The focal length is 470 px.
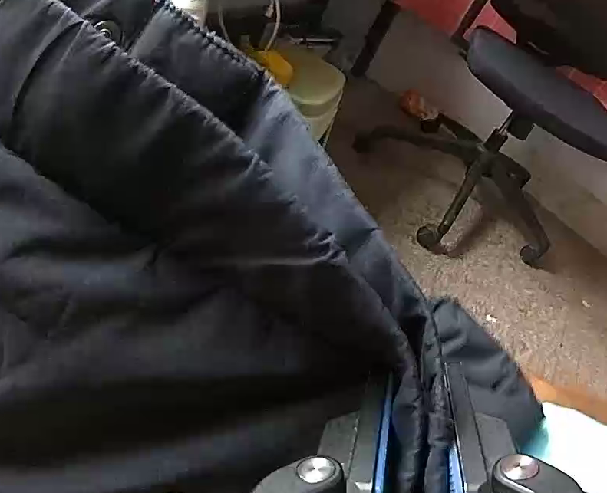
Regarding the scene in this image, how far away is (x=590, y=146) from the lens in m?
0.92

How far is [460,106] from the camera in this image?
1602 millimetres

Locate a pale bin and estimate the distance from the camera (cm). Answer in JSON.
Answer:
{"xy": [315, 85], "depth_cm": 90.4}

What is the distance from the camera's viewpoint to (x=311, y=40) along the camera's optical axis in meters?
1.63

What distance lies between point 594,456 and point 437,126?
1447 mm

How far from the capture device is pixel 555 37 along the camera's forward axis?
1.14 meters

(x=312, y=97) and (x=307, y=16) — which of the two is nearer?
(x=312, y=97)

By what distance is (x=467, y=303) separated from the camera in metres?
1.13

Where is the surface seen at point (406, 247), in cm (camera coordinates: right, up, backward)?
(26.3, -0.2, -119.3)

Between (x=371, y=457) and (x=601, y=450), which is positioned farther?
(x=601, y=450)

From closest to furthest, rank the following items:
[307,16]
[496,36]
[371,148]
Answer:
1. [496,36]
2. [371,148]
3. [307,16]

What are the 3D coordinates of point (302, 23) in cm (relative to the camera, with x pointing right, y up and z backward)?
(-3.9, 87.5, -172.3)

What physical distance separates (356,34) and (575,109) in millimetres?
986

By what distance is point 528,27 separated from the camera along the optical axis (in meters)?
1.17

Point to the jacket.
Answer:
(60,216)

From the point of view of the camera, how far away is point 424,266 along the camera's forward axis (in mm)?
1166

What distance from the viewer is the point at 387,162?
55.79 inches

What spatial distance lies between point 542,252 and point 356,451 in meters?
1.38

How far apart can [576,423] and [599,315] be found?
118.2cm
